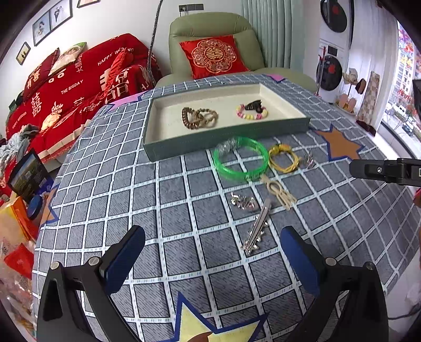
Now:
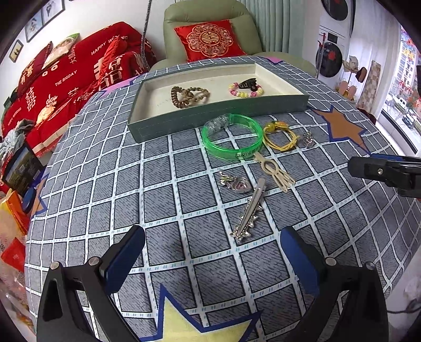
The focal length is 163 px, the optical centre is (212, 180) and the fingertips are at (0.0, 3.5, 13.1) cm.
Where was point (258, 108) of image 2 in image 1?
[263, 132]
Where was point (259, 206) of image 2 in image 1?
[265, 223]
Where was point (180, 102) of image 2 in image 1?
[191, 123]
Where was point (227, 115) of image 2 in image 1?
[236, 138]
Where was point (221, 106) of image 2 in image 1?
[230, 129]
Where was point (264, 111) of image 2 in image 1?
[269, 134]
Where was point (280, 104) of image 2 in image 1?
[284, 127]
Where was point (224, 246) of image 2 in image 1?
[235, 258]
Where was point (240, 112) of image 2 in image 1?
[247, 135]
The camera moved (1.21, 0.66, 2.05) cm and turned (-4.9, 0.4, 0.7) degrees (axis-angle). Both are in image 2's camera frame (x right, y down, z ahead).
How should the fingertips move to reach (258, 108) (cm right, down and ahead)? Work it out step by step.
In image 1: (263, 132)
Lens distortion: too large to triangulate
Estimated depth ~ 21.7 cm
Right of the camera ~ 6.8 cm
Down from the camera ~ -10.5 cm
Offset = (right, down, depth) - fingertips = (6.8, -10.5, 21.7) - (0.0, 3.5, 13.1) = (6.8, -14.0, 8.6) cm
Between the fingers? no
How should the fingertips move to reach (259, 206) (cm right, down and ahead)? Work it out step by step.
In image 1: (265, 223)
Lens distortion: small
Corrected for the turn = (265, 223) rotated by (4.9, -0.4, -0.7) degrees = (263, 208)
Disparity in x = 263 - 259 = 4 px, too small to triangulate
Estimated depth ~ 14.2 cm
Right of the camera ~ 4.2 cm
Down from the camera ~ 2.4 cm
Offset = (right, down, depth) - fingertips = (4.2, 2.4, 14.2) - (0.0, 3.5, 13.1) = (4.2, -1.1, 1.1) cm
Between the fingers? maybe
